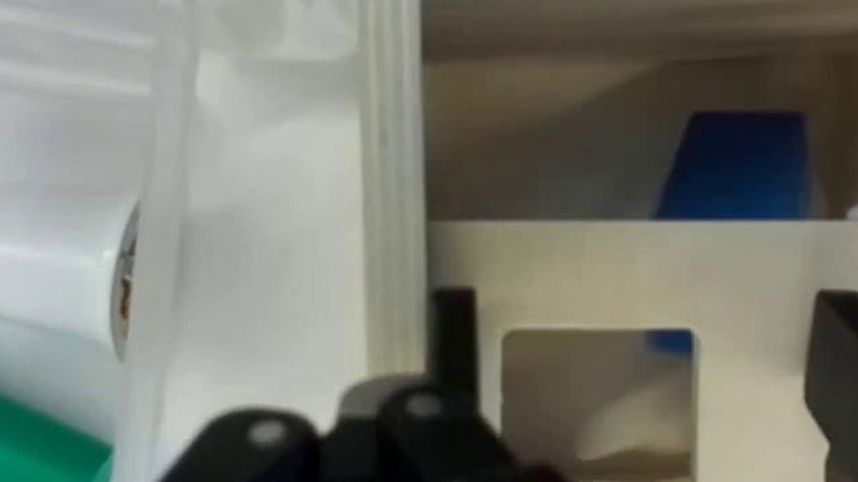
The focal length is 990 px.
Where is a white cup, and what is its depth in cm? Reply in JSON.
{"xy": [46, 234], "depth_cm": 25.0}
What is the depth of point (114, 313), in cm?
25.3
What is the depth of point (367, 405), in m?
0.131
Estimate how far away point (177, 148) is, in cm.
19.6
